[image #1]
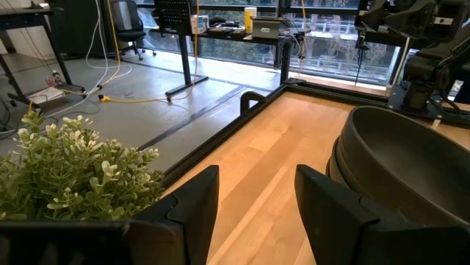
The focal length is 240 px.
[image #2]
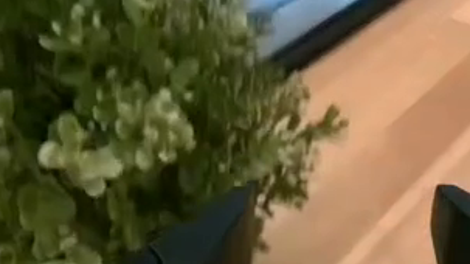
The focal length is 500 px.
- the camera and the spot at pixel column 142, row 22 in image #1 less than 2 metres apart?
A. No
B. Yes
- A
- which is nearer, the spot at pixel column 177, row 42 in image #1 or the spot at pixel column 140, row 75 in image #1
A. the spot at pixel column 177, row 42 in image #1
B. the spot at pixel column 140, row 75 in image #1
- B
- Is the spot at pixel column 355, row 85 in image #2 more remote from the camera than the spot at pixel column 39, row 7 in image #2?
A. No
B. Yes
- B
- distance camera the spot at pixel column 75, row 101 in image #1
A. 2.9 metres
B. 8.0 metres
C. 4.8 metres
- A
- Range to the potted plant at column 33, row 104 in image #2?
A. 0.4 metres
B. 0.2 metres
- B
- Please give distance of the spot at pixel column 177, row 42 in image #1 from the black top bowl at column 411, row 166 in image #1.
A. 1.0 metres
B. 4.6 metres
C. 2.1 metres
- B
